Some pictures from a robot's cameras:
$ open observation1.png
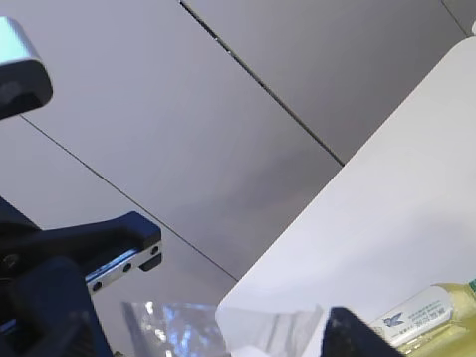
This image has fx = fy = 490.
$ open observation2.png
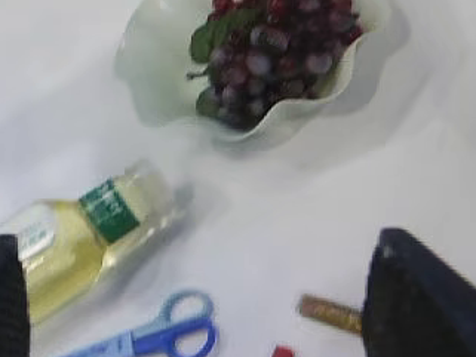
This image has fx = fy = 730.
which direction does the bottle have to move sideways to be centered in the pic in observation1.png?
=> left
